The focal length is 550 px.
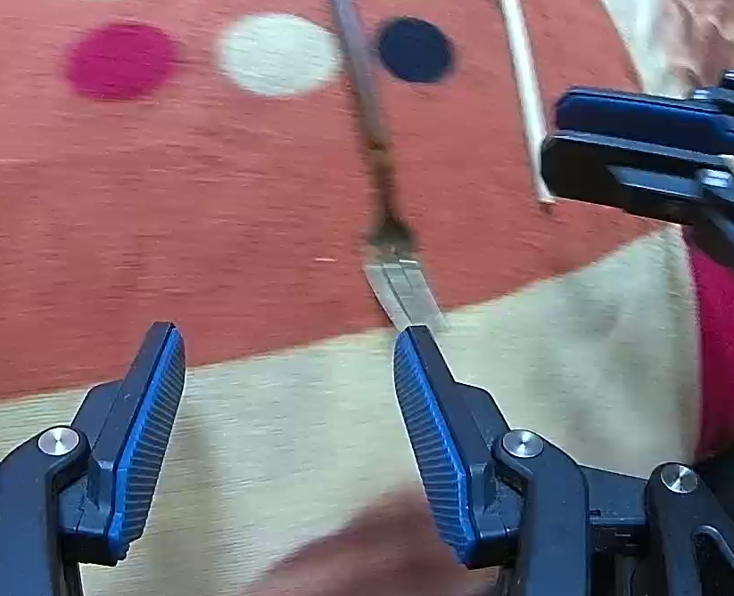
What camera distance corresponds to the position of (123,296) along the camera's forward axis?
13.5 centimetres

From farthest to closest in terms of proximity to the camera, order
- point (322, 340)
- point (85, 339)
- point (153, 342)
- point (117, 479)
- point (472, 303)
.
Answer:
1. point (472, 303)
2. point (322, 340)
3. point (85, 339)
4. point (153, 342)
5. point (117, 479)

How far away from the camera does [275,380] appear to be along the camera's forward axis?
0.488 feet

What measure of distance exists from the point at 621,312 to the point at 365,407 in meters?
0.115

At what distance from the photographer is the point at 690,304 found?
0.215m

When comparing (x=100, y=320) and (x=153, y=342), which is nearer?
(x=153, y=342)

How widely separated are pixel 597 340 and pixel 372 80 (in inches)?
5.00

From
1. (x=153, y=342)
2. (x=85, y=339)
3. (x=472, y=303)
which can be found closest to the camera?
(x=153, y=342)

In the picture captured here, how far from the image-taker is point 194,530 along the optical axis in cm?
13.4

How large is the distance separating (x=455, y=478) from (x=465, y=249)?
10.4 centimetres

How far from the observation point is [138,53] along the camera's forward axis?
143 mm

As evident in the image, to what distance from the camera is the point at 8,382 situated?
0.393ft

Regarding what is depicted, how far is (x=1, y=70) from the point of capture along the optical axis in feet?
0.409

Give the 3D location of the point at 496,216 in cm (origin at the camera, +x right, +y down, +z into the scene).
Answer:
(4.5, -2.7, 18.6)

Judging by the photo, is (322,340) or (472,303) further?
(472,303)

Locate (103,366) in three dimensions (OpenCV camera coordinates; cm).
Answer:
(-6.7, 2.0, 13.1)

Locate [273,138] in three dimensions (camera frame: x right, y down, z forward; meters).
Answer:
(-0.028, -0.047, 0.157)

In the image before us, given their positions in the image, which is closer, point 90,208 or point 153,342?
point 153,342

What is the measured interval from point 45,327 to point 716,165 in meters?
0.181

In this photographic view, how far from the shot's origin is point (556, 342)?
0.622 ft

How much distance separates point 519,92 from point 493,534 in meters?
0.171

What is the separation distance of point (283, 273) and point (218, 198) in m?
0.028

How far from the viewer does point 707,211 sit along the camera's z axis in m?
0.118
